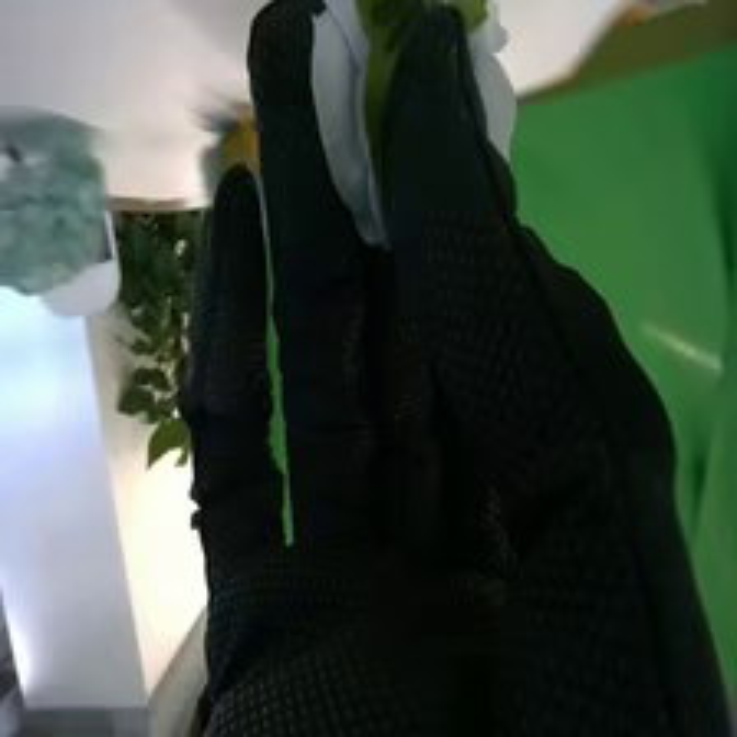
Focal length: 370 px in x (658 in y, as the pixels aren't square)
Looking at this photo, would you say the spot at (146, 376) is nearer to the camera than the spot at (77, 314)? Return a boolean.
False
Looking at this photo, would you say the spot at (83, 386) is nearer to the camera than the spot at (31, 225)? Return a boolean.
False
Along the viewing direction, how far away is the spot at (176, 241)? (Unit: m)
2.62 m or so.
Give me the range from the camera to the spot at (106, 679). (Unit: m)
I'd say 2.66 m.
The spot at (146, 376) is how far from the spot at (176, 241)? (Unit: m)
Approximately 0.64 m.
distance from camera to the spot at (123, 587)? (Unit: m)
It's about 2.58 m away.
